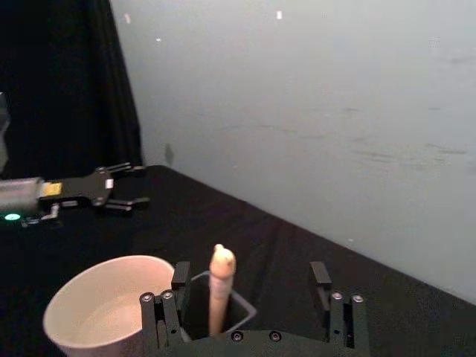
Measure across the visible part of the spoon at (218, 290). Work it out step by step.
Actual size ≈ 1.6 cm
Edge pixels: (209, 289), (230, 292)
Size in the image = sqrt((230 - 209)^2 + (292 - 289)^2) = 21 px
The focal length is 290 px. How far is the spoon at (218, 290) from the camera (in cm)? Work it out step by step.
Distance = focal length * actual size / size in the image = 290 * 1.6 / 21 = 22.1 cm
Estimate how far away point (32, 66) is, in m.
0.833
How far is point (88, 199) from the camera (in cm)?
41.8
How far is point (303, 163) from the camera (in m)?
0.507
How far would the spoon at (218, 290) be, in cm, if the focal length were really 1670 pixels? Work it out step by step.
Distance = focal length * actual size / size in the image = 1670 * 1.6 / 21 = 127.2 cm
